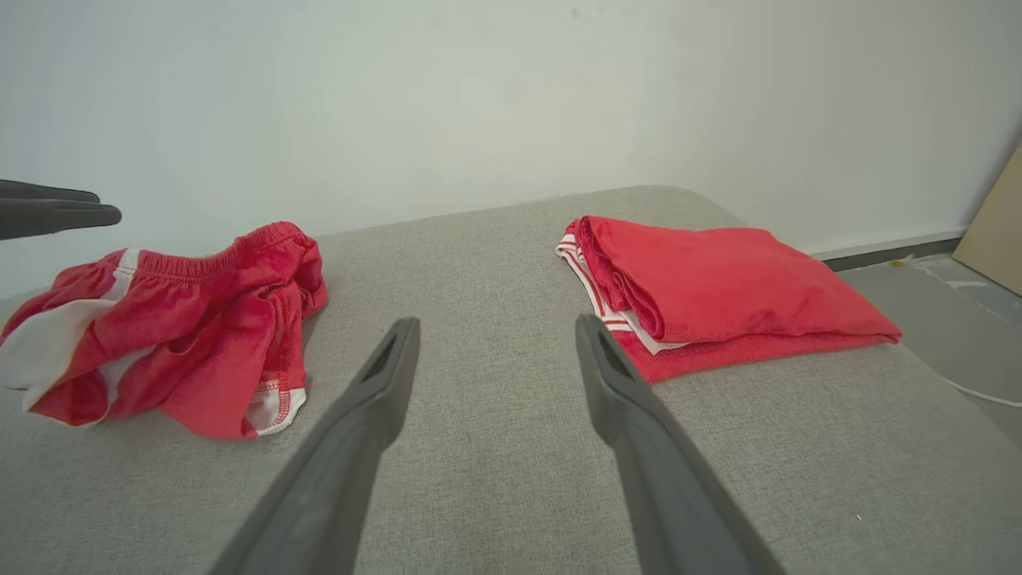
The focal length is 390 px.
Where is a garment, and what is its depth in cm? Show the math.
Location: (200, 319)
Edge pixels: (148, 250), (179, 422)
Size in the image = sqrt((179 - 148)^2 + (422 - 250)^2) = 175 px
True size: about 11.6 cm
Depth = focal length * true size / size in the image = 390 * 11.6 / 175 = 25.9 cm
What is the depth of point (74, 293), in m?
0.232
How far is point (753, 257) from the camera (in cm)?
31.2
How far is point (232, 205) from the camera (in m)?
0.615
